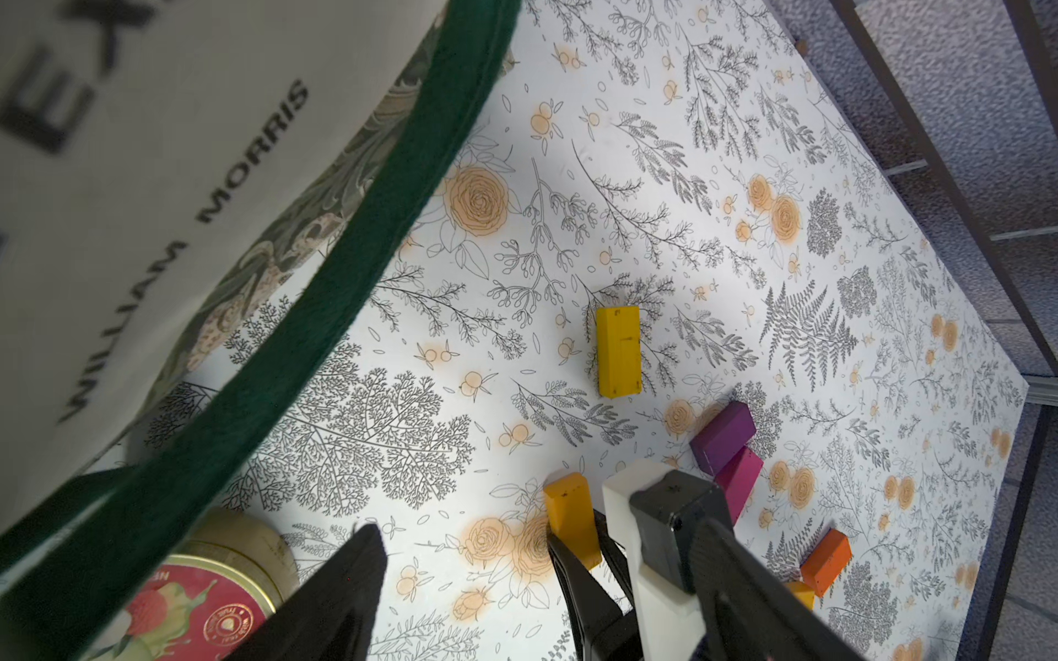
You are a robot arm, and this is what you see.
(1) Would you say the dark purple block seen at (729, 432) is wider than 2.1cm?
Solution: Yes
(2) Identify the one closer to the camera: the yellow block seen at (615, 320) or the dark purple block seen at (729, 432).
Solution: yellow block
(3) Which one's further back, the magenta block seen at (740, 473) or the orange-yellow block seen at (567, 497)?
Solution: magenta block
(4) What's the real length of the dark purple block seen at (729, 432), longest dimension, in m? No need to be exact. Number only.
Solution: 0.06
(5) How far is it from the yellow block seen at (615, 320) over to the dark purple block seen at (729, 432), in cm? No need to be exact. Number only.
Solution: 15
